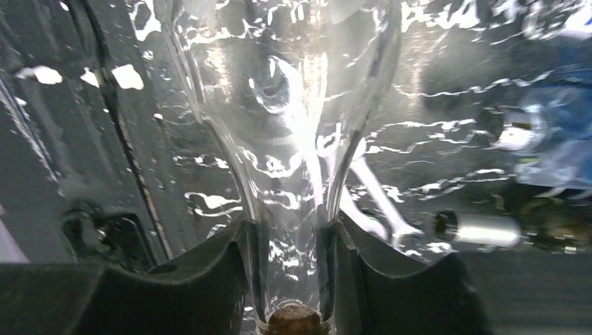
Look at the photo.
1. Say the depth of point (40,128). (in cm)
Around 23.6 centimeters
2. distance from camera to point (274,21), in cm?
Around 8.3 centimeters
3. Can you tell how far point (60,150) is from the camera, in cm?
Around 24.7 centimeters
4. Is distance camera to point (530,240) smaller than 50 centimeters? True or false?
True
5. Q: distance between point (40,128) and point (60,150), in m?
Around 0.021 meters
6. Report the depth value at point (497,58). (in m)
Around 0.243 meters
